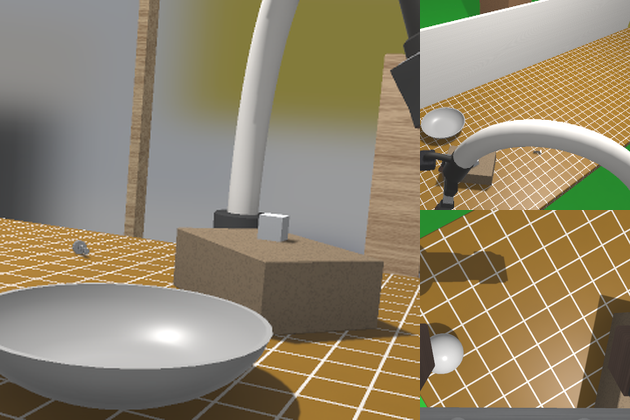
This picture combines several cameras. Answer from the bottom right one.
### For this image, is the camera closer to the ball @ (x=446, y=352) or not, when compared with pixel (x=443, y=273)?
yes

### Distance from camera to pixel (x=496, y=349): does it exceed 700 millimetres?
no

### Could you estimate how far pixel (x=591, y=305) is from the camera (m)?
0.275 metres

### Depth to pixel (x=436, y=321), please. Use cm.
26.0 centimetres

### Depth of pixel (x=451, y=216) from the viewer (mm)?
1002 millimetres

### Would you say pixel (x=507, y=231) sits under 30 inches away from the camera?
yes

